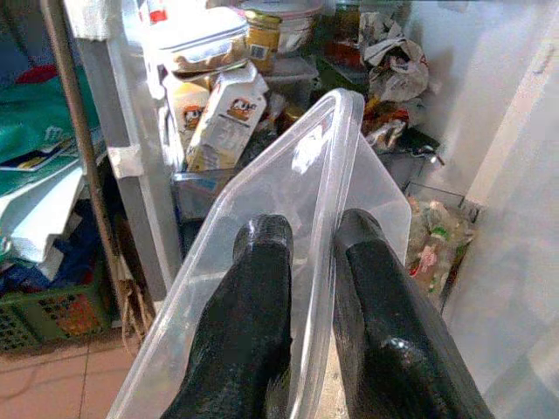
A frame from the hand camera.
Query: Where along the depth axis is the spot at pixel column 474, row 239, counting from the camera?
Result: Depth: 59.1 cm.
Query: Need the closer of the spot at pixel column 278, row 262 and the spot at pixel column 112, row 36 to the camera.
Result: It looks like the spot at pixel column 278, row 262 is nearer.
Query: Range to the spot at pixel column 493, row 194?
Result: About 55.4 cm from the camera.
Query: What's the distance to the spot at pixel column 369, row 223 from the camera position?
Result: Maybe 8.9 cm.
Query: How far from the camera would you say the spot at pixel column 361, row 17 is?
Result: Somewhere near 62.7 cm.
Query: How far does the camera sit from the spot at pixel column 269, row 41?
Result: 57.2 cm from the camera.
